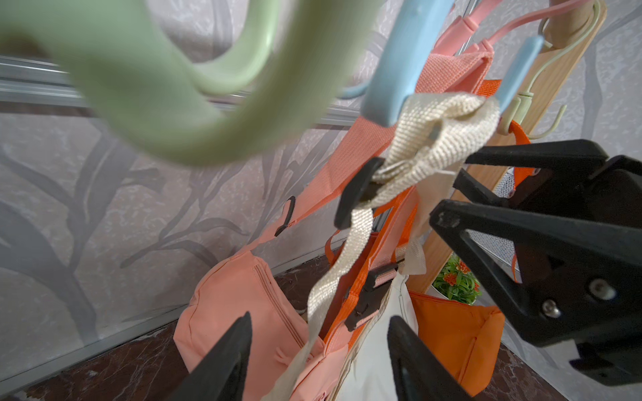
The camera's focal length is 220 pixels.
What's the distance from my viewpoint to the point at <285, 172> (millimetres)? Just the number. 478
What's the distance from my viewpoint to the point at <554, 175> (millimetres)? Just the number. 132
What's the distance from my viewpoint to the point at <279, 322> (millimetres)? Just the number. 346
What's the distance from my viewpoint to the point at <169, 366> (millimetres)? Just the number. 370
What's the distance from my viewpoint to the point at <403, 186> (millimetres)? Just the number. 73
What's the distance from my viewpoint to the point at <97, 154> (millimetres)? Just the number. 271
